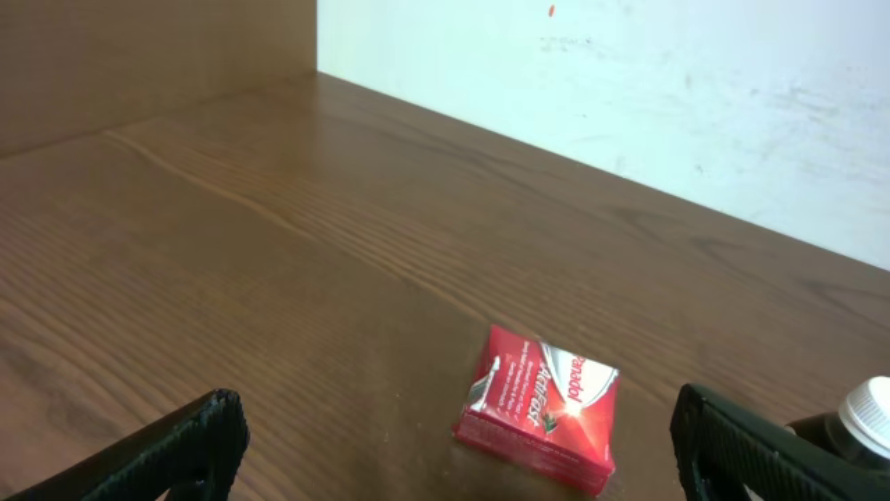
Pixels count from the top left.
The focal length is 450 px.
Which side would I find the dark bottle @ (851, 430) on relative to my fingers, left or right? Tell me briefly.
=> Confirmed: right.
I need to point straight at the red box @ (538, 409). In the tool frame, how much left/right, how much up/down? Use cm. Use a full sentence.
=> The gripper should go 5.0 cm to the right and 11.5 cm down.
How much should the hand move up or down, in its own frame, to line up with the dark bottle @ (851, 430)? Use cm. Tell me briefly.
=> That's 8.2 cm down, gripper frame.
